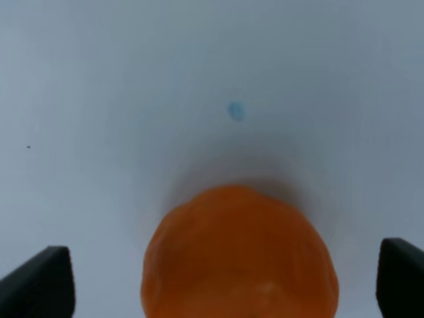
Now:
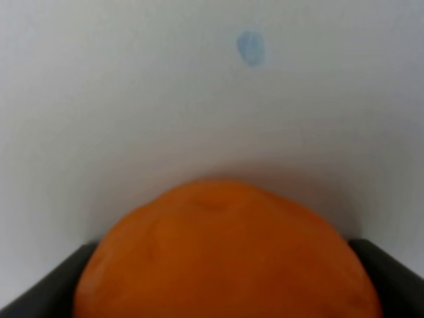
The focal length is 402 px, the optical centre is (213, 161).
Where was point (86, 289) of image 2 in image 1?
on the gripper
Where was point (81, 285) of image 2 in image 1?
on the gripper
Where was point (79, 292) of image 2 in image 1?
on the gripper
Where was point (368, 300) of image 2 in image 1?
on the gripper
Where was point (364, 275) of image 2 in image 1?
on the gripper
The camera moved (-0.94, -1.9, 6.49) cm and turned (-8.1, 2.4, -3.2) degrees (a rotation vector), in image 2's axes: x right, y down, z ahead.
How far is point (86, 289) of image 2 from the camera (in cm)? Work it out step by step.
Match in image 1: it moves with the camera, so can't triangulate
Depth by eye ≈ 9.2 cm
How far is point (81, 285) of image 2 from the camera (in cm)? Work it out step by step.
Match in image 1: it moves with the camera, so can't triangulate
Depth by eye ≈ 9.6 cm
